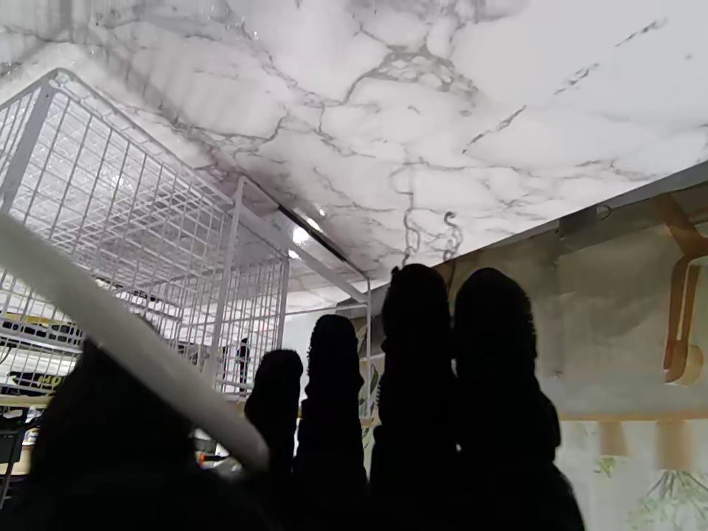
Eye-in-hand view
I wonder if the spot at (361, 192) is further away from the camera than the spot at (414, 254). Write 1 for yes and 0 for no.
0
Check whether the distance from the camera to the spot at (672, 377) is below 36 cm. Write 1 for yes and 0 for no.
0
How far are the spot at (361, 192) and the spot at (414, 254) from each other?
13.6 cm
